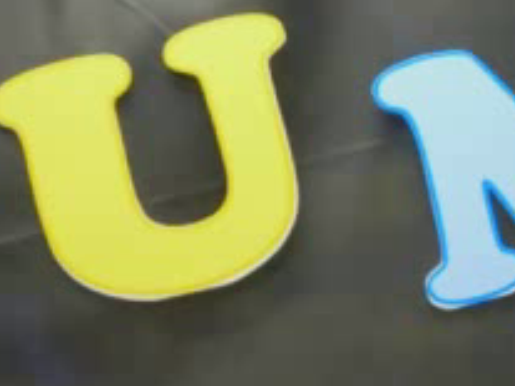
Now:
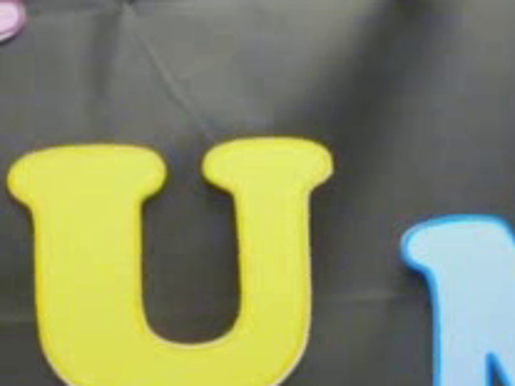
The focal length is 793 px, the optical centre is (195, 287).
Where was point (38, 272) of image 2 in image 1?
[35, 187]
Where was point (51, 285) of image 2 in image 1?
[48, 196]
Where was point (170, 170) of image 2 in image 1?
[134, 68]
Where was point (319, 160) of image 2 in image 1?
[272, 29]
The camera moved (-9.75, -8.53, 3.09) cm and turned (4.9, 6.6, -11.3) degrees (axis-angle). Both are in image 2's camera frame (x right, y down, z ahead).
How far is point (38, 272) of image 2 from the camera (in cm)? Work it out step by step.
Same point in image 1: (35, 187)
Lens distortion: too large to triangulate
Depth by eye ~ 91.3 cm
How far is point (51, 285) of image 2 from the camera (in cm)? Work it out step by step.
Same point in image 1: (48, 196)
Lens distortion: too large to triangulate
Depth by eye ~ 91.1 cm
